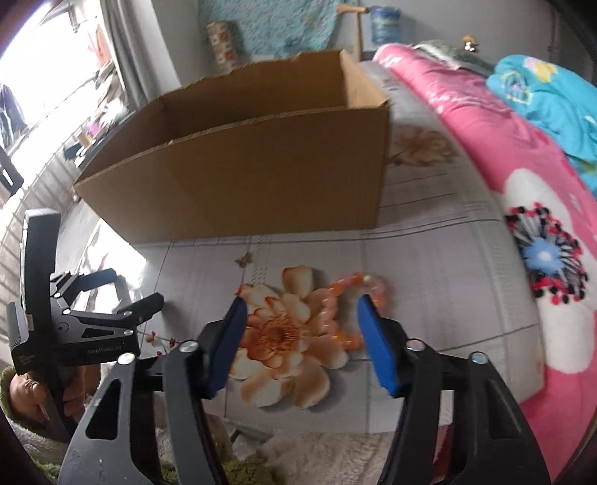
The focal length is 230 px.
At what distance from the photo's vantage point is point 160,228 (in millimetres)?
198

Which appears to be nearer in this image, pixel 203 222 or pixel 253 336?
pixel 253 336

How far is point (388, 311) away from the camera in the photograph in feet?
0.49

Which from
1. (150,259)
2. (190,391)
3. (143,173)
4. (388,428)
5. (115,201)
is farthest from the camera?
(150,259)

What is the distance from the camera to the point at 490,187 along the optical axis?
0.19 m

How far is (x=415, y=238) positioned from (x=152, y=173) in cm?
21.1

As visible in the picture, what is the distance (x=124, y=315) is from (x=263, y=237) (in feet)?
0.46

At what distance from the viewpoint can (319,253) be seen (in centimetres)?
18.8

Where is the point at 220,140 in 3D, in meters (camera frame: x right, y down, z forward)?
(-0.049, -0.061, 0.115)

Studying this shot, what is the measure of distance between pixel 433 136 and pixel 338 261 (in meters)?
0.21

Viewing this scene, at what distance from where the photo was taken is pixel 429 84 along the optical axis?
32.7 centimetres

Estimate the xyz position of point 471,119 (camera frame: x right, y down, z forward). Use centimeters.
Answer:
(25.0, -18.9, 23.5)

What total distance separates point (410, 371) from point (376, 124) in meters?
0.12

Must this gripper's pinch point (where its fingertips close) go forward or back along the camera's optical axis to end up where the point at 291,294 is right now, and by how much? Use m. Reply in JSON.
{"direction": "forward", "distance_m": 0.042}

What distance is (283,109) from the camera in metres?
0.29

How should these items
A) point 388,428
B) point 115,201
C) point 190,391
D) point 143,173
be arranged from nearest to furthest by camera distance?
point 190,391 → point 388,428 → point 143,173 → point 115,201

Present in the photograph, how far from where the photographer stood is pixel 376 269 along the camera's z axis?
17.0 centimetres

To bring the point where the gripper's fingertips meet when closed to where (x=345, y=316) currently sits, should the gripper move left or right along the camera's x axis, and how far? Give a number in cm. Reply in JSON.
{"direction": "right", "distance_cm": 2.8}

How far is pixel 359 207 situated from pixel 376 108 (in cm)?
8.2

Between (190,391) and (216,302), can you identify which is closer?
(190,391)

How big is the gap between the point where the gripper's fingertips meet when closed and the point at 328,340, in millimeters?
38

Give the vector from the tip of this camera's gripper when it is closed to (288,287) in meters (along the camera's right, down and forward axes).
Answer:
(-0.013, -0.005, 0.046)

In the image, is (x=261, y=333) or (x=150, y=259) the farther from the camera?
(x=150, y=259)

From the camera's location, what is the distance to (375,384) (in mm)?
125

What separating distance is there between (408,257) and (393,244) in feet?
0.06

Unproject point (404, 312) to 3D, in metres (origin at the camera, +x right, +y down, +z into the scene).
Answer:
(0.070, 0.046, 0.145)

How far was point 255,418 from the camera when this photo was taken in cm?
12.3
